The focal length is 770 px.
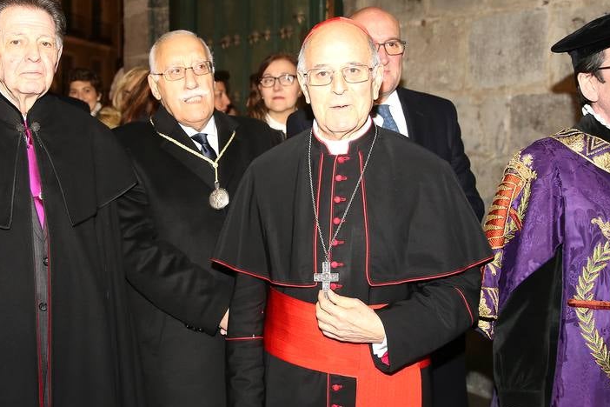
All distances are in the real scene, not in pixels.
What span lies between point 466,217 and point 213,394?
122 cm

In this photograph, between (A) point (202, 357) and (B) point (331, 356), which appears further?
(A) point (202, 357)

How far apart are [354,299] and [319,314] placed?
11 cm

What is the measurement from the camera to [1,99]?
8.72ft

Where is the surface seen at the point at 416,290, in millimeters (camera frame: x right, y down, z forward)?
(350, 274, 2498)

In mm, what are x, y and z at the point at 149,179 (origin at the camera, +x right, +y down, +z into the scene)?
(-612, -94, 3008)

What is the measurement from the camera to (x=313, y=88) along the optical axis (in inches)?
94.8

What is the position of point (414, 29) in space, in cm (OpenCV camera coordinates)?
(80, -128, 577)

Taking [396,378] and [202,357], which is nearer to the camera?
[396,378]

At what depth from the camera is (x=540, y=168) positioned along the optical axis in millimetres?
2695

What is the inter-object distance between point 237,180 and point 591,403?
1509 millimetres

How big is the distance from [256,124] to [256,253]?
1.06 m

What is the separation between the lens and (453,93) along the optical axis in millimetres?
5562

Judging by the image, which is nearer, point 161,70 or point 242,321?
point 242,321

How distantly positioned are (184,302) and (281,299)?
20.2 inches

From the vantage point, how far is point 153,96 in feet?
12.0

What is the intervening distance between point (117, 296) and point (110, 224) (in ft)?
0.87

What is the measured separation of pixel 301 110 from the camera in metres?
3.93

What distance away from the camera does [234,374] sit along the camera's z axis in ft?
8.10

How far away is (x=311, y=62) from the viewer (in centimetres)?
238

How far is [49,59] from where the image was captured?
8.77ft
